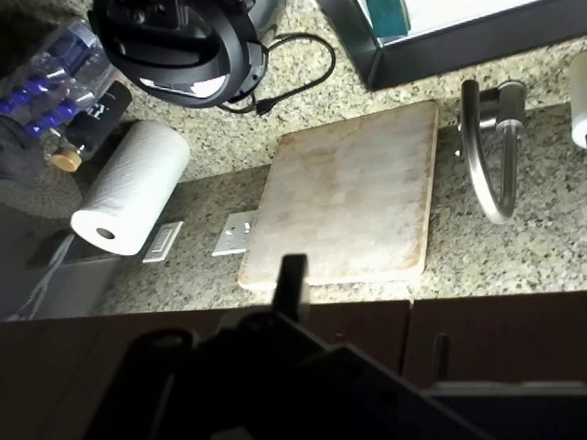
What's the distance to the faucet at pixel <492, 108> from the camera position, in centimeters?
94.4 cm

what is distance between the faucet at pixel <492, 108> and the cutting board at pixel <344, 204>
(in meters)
0.322 m

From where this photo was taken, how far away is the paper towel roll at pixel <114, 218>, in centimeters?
110.0 cm

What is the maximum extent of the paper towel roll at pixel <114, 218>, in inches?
12.6 in

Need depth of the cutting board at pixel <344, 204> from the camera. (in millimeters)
976 mm

